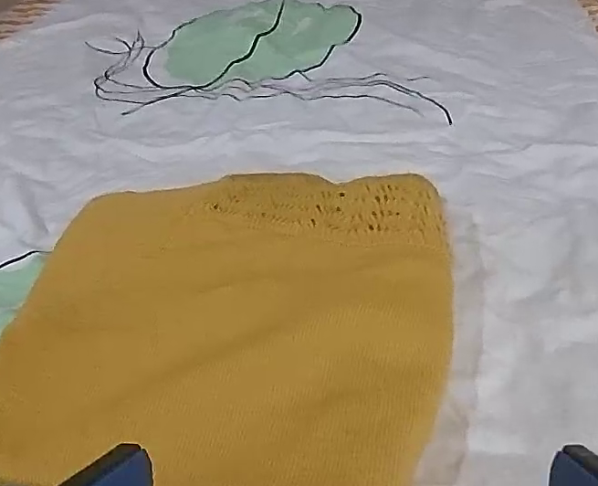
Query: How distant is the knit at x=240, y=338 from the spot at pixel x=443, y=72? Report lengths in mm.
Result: 380
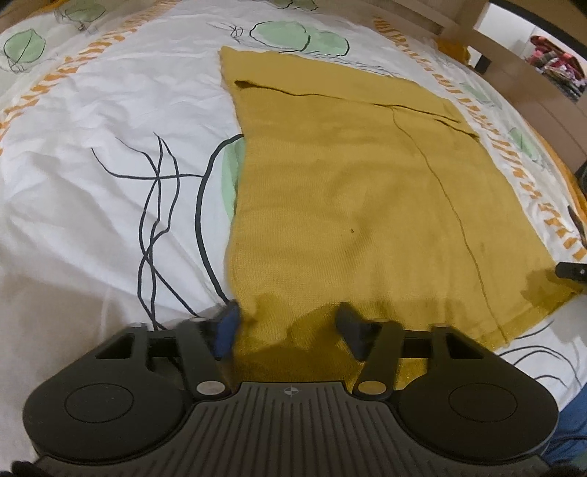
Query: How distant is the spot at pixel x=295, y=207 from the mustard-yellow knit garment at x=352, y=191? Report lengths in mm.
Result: 53
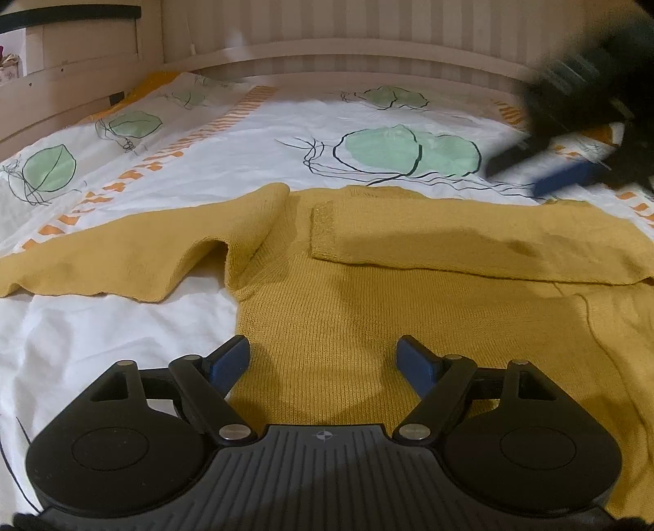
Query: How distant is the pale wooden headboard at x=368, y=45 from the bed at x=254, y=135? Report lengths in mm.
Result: 730
